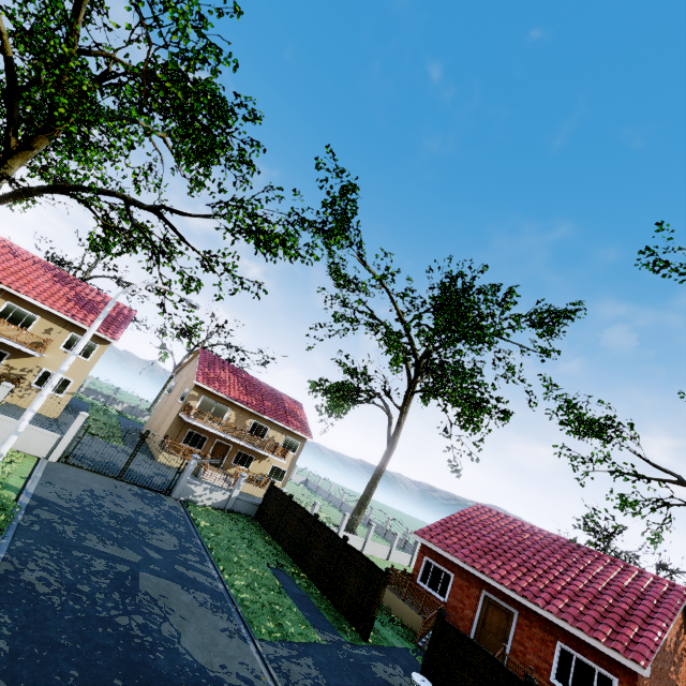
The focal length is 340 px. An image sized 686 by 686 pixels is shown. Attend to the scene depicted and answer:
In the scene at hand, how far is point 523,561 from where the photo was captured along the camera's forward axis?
17469mm

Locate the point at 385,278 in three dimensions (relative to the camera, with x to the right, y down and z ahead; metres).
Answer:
(3.54, -5.43, 28.70)

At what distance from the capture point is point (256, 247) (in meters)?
13.3

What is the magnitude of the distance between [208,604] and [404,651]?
8.34m

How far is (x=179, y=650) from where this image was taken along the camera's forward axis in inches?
338

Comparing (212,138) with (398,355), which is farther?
(398,355)

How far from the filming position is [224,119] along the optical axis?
1455 cm

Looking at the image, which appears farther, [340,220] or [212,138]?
[340,220]

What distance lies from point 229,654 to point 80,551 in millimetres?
5623

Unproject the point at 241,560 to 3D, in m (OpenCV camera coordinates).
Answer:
(-4.52, 9.68, 15.30)

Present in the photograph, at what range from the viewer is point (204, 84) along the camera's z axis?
8688 mm

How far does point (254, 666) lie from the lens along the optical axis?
30.6ft

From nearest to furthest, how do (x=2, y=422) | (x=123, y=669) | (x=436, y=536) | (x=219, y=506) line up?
(x=123, y=669)
(x=2, y=422)
(x=436, y=536)
(x=219, y=506)

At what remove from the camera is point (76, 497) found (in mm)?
14102

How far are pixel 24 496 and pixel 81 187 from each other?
1151 centimetres

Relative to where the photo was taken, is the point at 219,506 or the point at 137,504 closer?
the point at 137,504

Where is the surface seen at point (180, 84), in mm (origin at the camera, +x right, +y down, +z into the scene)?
(-6617, -10548, 13977)

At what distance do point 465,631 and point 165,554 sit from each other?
1428cm

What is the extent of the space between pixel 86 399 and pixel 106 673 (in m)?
40.7

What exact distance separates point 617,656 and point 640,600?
3.87 m

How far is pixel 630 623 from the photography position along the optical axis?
13.4m

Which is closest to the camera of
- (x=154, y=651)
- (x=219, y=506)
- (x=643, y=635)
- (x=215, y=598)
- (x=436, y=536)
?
(x=154, y=651)

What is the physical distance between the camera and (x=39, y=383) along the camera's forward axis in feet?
79.7
